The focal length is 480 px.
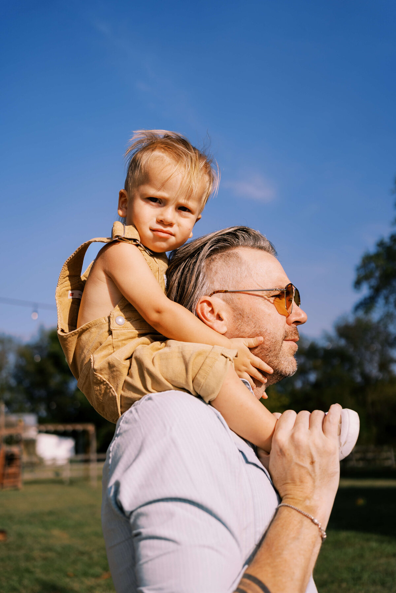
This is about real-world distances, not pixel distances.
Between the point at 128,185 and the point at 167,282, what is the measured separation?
49cm

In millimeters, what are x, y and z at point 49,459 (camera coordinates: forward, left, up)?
(34344, 10504, -11581)

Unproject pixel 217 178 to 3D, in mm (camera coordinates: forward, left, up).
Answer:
(2416, -100, 589)

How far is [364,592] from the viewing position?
586 centimetres

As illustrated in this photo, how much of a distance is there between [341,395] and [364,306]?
13814mm

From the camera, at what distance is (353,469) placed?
3228 cm

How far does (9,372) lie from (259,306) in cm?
4846

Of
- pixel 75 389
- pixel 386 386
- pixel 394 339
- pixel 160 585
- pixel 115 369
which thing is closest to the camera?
pixel 160 585

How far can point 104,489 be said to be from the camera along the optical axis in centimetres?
140

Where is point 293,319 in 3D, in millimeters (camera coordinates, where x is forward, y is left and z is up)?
(2260, -445, -107)

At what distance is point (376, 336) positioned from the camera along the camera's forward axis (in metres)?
34.4

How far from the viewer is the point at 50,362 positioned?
45.3 m

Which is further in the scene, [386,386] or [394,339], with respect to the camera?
[386,386]

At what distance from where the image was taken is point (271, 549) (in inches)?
48.8

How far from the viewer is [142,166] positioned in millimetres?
2176

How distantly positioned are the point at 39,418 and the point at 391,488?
35.6m

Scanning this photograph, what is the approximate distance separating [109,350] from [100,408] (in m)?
0.23

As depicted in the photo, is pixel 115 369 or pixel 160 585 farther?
pixel 115 369

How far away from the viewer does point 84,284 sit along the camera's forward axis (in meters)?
2.11

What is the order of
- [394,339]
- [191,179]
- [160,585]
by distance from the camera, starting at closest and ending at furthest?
[160,585] < [191,179] < [394,339]

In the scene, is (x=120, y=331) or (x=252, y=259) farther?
(x=252, y=259)

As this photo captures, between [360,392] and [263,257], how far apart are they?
33331mm

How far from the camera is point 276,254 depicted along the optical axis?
2.55 meters
